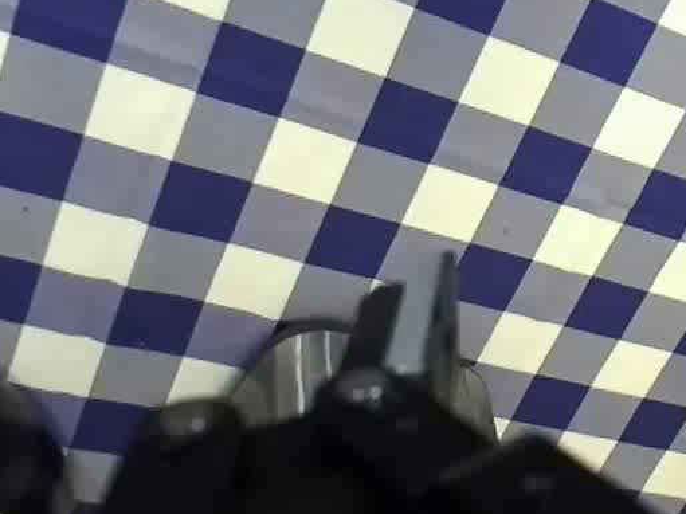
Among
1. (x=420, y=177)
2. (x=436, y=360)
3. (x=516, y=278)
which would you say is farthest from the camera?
(x=516, y=278)

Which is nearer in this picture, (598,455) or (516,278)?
(516,278)

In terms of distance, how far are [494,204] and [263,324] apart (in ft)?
0.504

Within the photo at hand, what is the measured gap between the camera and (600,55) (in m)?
0.525

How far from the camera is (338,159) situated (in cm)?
55.2

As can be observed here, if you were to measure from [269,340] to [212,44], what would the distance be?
189 mm

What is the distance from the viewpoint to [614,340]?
0.637 m

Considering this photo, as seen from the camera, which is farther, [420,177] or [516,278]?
[516,278]

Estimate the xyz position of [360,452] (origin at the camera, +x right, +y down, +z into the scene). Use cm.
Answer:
(0.2, 2.1, 10.8)

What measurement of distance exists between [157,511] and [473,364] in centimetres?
55.0

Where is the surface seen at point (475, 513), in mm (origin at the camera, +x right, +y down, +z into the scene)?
(12, 23, 91)

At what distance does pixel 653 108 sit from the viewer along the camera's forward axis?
0.545m

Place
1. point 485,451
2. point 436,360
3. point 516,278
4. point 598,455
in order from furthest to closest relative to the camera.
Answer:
point 598,455
point 516,278
point 436,360
point 485,451

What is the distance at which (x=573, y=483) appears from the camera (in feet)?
0.299

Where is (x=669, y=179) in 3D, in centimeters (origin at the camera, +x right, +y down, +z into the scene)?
(19.6, -4.6, 57.2)

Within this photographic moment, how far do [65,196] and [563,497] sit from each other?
0.494 m

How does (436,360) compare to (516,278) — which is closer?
(436,360)

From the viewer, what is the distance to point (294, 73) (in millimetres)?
522

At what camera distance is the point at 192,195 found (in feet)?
1.829

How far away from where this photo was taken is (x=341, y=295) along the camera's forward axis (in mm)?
601

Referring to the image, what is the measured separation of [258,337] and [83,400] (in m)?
0.106

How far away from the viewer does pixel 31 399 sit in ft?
2.049

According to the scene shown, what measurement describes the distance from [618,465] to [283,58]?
0.389 metres
